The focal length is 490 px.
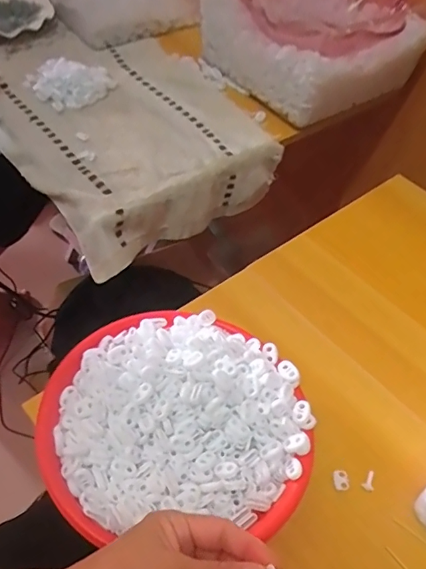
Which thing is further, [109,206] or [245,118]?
[245,118]

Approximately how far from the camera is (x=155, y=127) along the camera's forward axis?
731mm

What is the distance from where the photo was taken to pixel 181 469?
40.4cm

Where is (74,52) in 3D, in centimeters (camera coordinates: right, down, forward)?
(-21.9, -35.4, 80.2)

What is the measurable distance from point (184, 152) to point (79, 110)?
0.17 m

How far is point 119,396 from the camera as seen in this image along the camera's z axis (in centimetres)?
42.3

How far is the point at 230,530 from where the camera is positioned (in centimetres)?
29.9

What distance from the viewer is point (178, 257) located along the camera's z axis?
102.0 centimetres

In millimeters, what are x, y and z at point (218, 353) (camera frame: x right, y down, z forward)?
(5, 66, 455)

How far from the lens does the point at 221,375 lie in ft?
1.43

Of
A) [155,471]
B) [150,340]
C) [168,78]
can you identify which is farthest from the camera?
[168,78]

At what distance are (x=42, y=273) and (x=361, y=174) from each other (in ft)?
2.67

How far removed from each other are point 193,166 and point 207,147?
4.3cm

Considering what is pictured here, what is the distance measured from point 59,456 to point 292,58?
0.58 meters

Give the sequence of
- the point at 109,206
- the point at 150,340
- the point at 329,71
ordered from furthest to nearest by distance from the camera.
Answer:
the point at 329,71, the point at 109,206, the point at 150,340

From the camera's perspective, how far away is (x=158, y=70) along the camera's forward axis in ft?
2.65

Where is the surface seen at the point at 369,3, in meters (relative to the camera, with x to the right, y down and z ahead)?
(0.229, -0.411, 0.822)

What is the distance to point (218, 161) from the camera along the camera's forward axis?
2.252 ft

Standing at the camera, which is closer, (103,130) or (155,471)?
(155,471)

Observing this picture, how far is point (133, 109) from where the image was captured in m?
0.75

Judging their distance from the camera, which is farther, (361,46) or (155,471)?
(361,46)

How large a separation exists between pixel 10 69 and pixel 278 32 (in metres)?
0.39

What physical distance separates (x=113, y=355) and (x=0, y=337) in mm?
640
